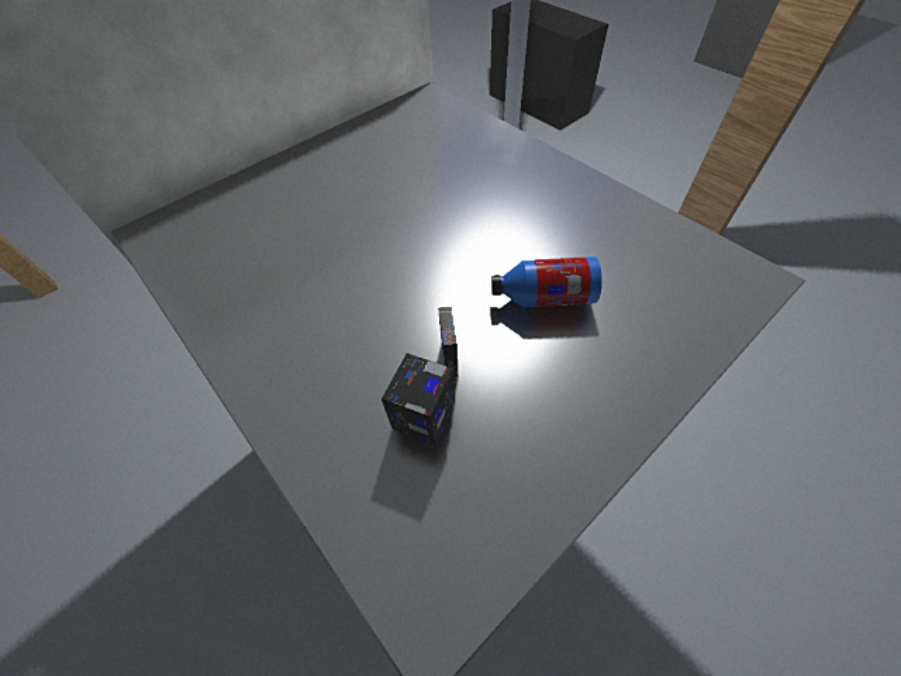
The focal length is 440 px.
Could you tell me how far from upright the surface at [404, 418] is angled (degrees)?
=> 0°
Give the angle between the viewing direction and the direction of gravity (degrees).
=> 35°
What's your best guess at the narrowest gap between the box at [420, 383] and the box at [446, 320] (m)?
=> 0.03m
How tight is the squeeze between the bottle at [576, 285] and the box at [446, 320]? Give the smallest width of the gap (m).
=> 0.08m
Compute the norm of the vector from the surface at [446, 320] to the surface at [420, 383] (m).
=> 0.09m
